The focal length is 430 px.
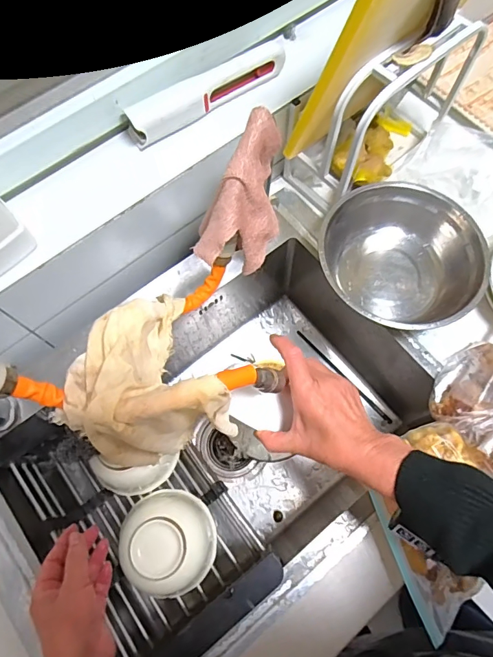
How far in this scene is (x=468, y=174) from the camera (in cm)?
69.3

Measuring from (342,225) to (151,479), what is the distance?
0.454 m

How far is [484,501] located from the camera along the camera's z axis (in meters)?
0.322

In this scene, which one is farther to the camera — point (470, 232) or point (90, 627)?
point (470, 232)

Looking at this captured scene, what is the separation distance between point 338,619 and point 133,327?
42.1 centimetres

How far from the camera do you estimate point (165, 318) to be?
1.407 ft

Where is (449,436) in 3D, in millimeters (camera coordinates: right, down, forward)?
(250, 133, 524)

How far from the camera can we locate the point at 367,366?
822 mm

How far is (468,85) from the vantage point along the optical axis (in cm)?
77.7

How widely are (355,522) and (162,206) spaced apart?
2.161 ft

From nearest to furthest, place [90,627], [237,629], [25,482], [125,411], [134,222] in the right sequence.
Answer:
[125,411] < [90,627] < [237,629] < [25,482] < [134,222]

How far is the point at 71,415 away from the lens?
0.340 meters

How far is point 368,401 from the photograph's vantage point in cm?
77.1

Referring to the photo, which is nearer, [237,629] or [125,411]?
[125,411]

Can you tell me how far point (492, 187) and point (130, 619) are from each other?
82.6 centimetres

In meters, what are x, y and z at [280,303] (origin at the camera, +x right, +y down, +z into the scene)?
(0.067, -0.049, 0.842)

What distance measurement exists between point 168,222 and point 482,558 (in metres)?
0.751

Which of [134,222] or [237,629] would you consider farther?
[134,222]

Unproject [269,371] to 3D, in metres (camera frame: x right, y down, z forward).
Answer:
(0.021, 0.039, 0.387)

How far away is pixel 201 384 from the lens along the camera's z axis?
1.091 feet

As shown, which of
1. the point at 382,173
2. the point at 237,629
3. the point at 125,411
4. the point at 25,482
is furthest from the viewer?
the point at 382,173

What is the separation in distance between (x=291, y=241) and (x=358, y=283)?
129 millimetres

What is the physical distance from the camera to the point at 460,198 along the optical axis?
703 millimetres
